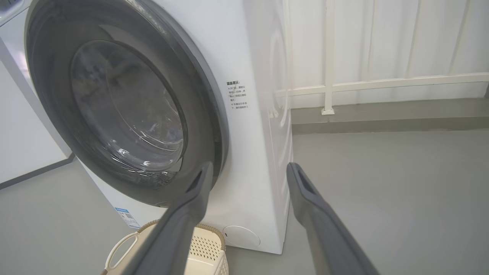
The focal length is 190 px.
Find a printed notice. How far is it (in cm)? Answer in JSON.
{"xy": [237, 87], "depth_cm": 31.2}
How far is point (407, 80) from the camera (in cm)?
102.7
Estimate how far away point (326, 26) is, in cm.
102.1
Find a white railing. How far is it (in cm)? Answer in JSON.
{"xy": [331, 87], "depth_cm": 115.7}
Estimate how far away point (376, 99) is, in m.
1.21
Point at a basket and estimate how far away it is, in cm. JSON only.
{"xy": [206, 260], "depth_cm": 58.2}
